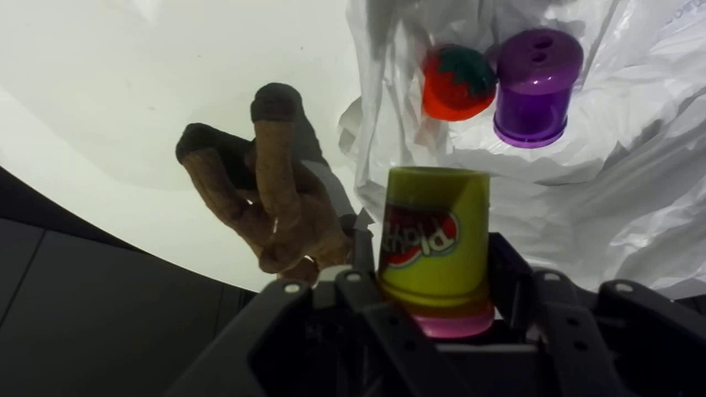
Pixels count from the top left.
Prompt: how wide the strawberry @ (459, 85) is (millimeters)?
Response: 43 mm

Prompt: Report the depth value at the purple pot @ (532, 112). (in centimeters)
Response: 25.2 cm

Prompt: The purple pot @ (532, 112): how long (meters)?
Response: 0.074 m

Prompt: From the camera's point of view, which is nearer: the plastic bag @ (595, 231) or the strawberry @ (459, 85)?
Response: the strawberry

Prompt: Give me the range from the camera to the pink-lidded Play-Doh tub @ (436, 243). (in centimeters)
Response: 13.4 cm

